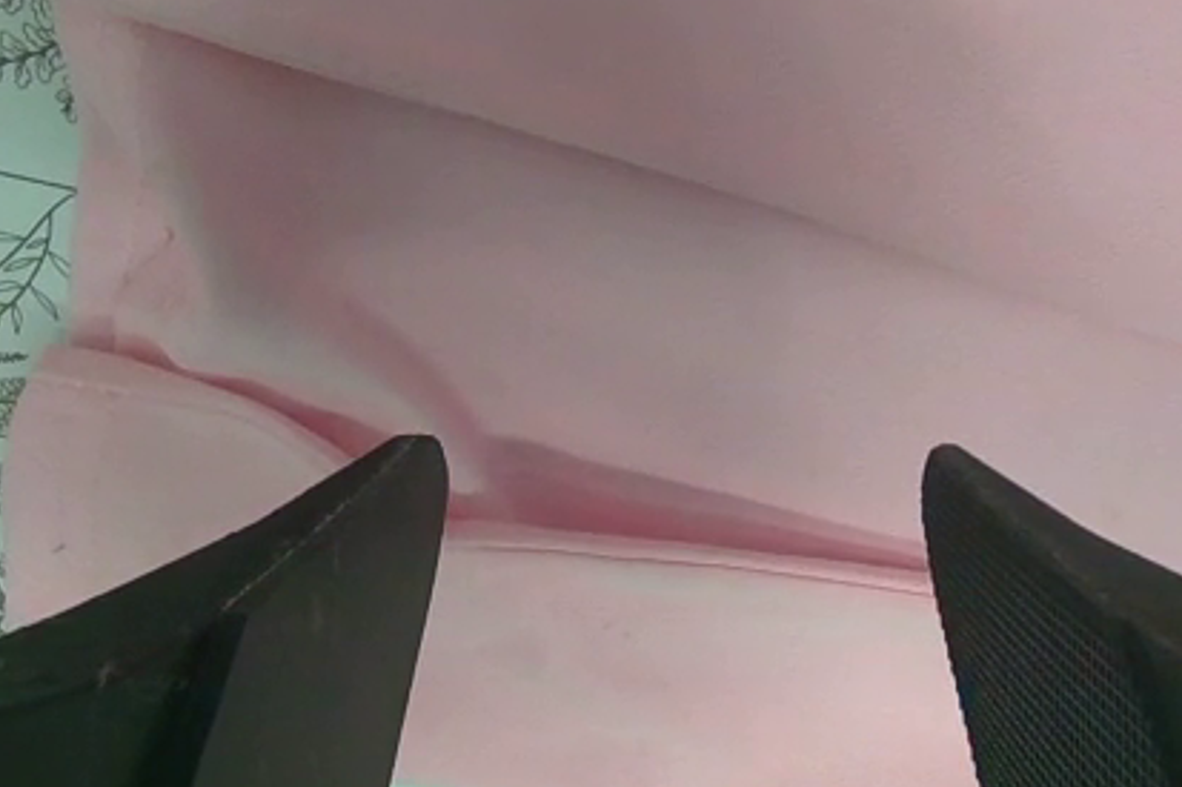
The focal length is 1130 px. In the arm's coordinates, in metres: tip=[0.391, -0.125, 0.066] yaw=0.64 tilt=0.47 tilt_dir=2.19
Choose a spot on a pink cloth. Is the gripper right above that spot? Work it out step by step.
Pink cloth: pixel (696, 78)
Going straight down, the gripper lands at: (675, 323)
Error right in the image ~ 0.004 m
Error up in the image ~ 0.042 m
Image right, in the arm's axes = (cos(yaw), sin(yaw)) = (cos(0.64), sin(0.64)) = (0.802, 0.597)
Image up, in the arm's axes = (-sin(yaw), cos(yaw)) = (-0.597, 0.802)
Move = error right * image right + error up * image up = 0.004 * (0.802, 0.597) + 0.042 * (-0.597, 0.802) = (-0.022, 0.036) m
New position = tip + move = (0.391, -0.125) + (-0.022, 0.036) = (0.369, -0.089) m
Length of the move = sqrt((-0.022)**2 + 0.036**2) = 0.042 m
Lined up (within 0.02 m)? 0.042 >= 0.02, so no
